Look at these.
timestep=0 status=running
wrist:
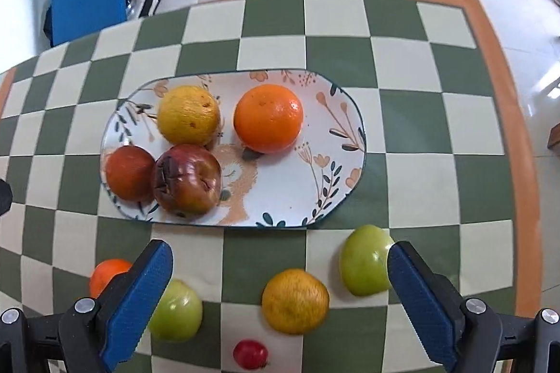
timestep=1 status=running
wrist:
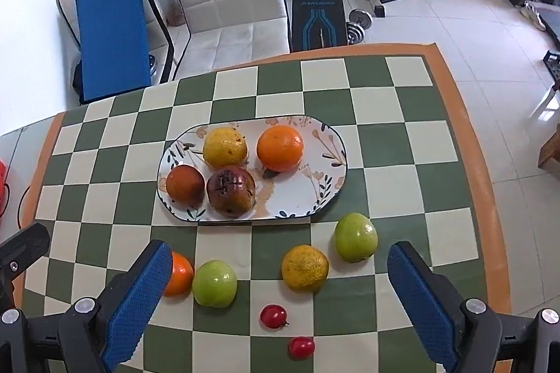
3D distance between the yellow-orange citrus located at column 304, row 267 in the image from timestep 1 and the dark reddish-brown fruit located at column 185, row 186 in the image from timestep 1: 186 mm
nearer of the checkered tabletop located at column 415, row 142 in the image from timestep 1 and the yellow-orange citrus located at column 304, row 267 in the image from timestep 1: the yellow-orange citrus
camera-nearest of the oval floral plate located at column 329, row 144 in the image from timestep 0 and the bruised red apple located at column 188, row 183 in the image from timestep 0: the bruised red apple
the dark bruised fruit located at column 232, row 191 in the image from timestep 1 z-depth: 358 mm
